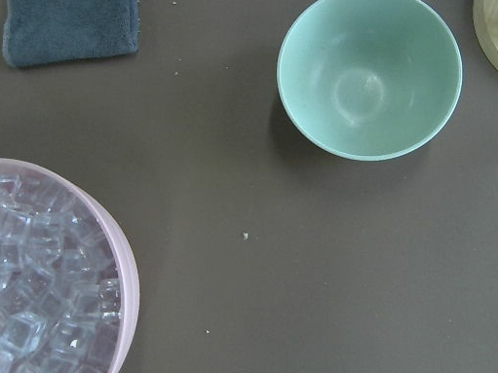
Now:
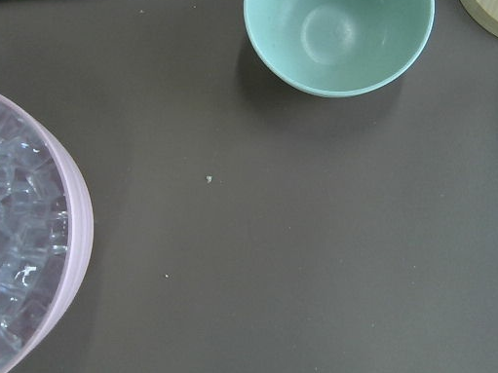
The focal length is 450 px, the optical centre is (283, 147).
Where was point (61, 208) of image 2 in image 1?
[112, 276]
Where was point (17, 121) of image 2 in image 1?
[68, 195]
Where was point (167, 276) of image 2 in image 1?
[208, 331]
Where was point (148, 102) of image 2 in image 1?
[185, 161]
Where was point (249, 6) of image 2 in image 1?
[283, 74]
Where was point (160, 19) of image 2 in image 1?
[194, 81]
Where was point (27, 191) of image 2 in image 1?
[77, 258]
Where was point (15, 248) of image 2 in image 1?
[68, 315]
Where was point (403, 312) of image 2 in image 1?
[440, 366]
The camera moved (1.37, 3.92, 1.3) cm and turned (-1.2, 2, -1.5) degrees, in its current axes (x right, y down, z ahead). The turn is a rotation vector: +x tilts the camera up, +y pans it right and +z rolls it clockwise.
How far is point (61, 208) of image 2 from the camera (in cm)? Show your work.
Match in image 1: (112, 276)
Lens distortion: small
With the camera's turn undone = (112, 276) rotated by (1.2, -2, 1.5) degrees = (92, 263)
Disparity in y = 263 - 208 = 55 px
Pixels from centre = 263 - 147 = 116 px
Depth = (focal length * move down - pixels from centre * move ahead) / disparity = (450 * 3.92 - 116 * 1.3) / 55 = (1764 - 150.8) / 55 = 1613.2 / 55 = 29.3 cm
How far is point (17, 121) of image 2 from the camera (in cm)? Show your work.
Match in image 1: (68, 195)
Lens distortion: small
With the camera's turn undone = (68, 195) rotated by (1.2, -2, 1.5) degrees = (48, 180)
Disparity in y = 180 - 121 = 59 px
Pixels from centre = 180 - 147 = 33 px
Depth = (focal length * move down - pixels from centre * move ahead) / disparity = (450 * 3.92 - 33 * 1.3) / 59 = (1764 - 42.9) / 59 = 1721.1 / 59 = 29.2 cm
